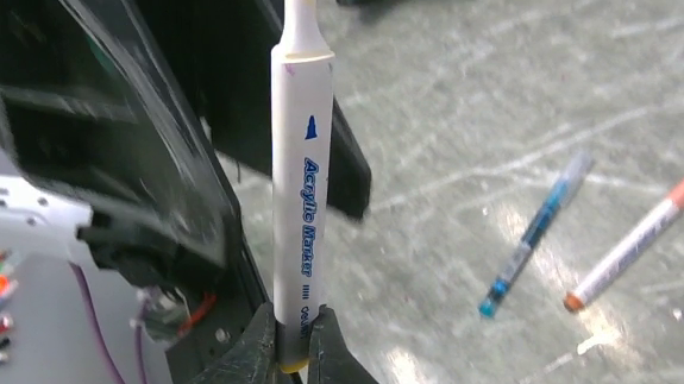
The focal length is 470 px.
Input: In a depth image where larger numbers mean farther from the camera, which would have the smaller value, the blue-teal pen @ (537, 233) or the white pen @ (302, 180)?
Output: the white pen
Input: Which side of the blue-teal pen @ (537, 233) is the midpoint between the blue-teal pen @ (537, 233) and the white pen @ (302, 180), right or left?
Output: left
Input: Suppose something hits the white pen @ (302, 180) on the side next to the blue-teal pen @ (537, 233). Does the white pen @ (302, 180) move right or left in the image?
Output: left
